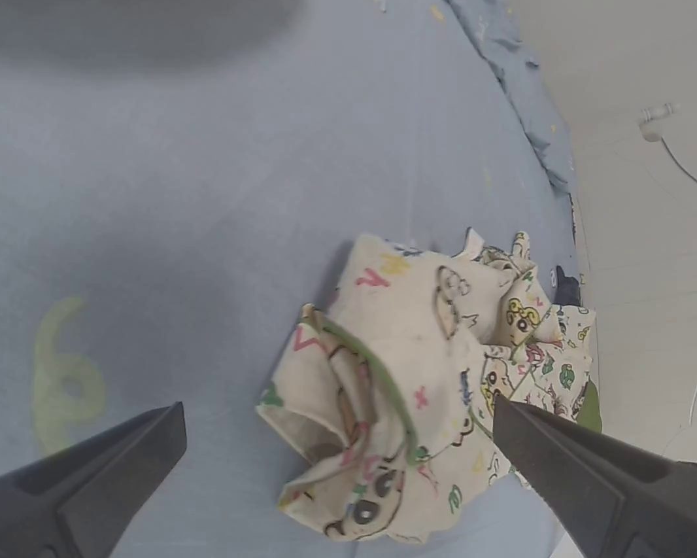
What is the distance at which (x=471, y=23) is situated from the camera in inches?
18.25

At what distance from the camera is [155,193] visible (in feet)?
0.331

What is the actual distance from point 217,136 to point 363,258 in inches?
2.97

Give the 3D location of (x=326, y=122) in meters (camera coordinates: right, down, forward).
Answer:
(-0.012, -0.084, 0.170)

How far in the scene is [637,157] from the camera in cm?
102.0

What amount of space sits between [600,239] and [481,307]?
46.59 inches

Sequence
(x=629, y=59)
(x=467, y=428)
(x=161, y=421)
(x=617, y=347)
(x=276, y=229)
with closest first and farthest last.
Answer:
(x=161, y=421), (x=276, y=229), (x=467, y=428), (x=617, y=347), (x=629, y=59)

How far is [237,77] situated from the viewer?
0.128m

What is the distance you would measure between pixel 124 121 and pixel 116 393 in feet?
0.287

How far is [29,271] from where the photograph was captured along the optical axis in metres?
0.071

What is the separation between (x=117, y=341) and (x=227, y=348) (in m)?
0.038

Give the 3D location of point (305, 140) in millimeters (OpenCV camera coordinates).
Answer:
(-21, -67, 157)

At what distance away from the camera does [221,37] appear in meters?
0.123

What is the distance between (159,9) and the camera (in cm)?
10.0

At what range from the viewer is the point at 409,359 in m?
0.114

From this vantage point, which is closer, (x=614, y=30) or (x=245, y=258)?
(x=245, y=258)

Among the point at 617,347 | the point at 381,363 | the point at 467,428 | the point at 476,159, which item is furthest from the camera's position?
the point at 617,347

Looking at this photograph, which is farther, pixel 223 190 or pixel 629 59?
pixel 629 59

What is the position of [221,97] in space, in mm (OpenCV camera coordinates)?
(-53, -74, 122)

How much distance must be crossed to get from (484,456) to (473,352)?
3.13 inches

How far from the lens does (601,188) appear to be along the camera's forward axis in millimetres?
1102

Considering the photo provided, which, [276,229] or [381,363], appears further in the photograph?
[276,229]

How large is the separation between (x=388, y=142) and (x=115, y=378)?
202mm
